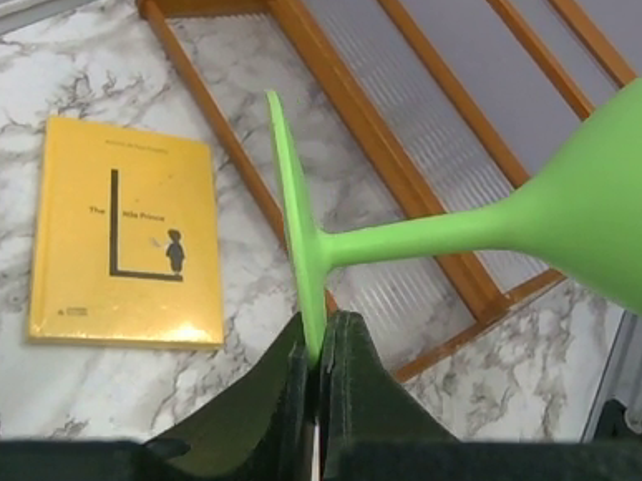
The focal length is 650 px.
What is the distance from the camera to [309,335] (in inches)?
4.82

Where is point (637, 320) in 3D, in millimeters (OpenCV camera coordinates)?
(413, 105, 823)

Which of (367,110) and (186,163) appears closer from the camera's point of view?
(367,110)

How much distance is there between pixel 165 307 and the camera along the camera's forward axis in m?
0.539

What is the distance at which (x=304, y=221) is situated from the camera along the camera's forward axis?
5.12 inches

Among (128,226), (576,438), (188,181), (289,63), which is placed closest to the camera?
(128,226)

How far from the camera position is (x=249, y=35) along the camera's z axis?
0.787m

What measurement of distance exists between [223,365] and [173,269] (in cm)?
9.2

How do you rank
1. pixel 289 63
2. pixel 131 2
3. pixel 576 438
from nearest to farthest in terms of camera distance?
pixel 576 438 → pixel 131 2 → pixel 289 63

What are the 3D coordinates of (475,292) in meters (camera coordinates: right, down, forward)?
(0.123, 0.042, 0.512)

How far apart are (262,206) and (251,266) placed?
6.3 centimetres

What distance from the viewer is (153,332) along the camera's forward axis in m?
0.524

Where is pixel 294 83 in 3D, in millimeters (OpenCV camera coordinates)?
(-31, -186, 777)

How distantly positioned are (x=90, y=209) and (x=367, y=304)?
0.888 ft

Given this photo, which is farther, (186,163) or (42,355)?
(186,163)

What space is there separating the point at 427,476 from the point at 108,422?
19.53 inches

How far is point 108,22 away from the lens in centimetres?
70.1

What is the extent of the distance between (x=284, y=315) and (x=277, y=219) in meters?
0.093

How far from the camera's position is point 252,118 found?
716 millimetres

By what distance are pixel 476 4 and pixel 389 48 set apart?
0.106 meters

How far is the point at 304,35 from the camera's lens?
0.585m

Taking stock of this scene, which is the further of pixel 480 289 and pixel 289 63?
pixel 289 63

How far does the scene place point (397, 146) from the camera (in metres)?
0.550
